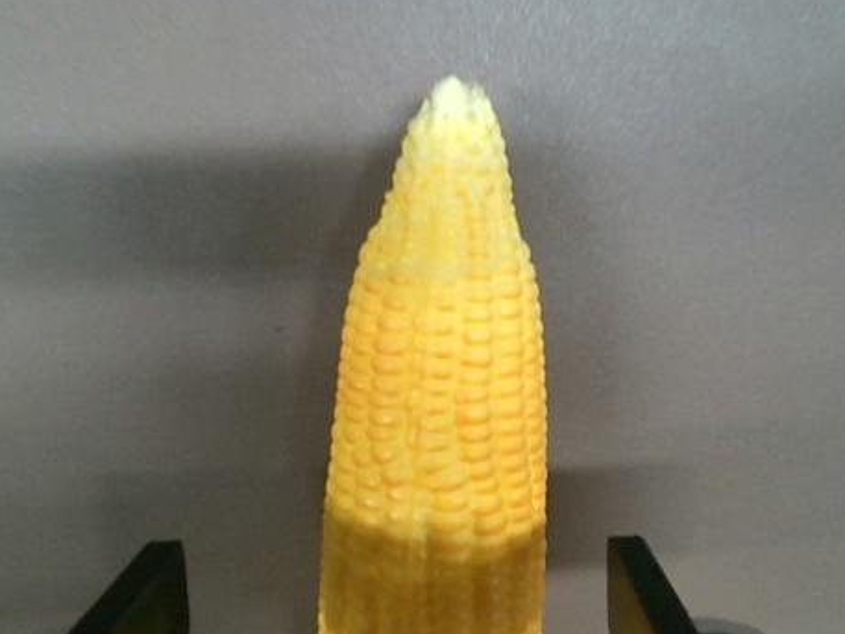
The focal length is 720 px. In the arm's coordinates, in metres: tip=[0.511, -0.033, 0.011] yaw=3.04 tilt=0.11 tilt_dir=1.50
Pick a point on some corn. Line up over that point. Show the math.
Corn: at (431, 594)
Where the gripper would land: (399, 547)
Offset right in the picture ≈ 0.007 m
Offset up in the picture ≈ 0.009 m (measured parallel to the ground, though from here the point appears below the landing spot)
Picture right, in the arm's axes = (cos(yaw), sin(yaw)) = (cos(3.04), sin(3.04)) = (-0.995, 0.101)
Picture up, in the arm's axes = (-sin(yaw), cos(yaw)) = (-0.101, -0.995)
Move = offset right × picture right + offset up × picture up = 0.007 × (-0.995, 0.101) + 0.009 × (-0.101, -0.995) = (-0.008, -0.008) m
New position = tip + move = (0.511, -0.033) + (-0.008, -0.008) = (0.503, -0.041) m
Length of the move = √((-0.008)² + (-0.008)²) = 0.011 m
Lined up before the move (within 0.02 m)? 0.011 < 0.02, so yes
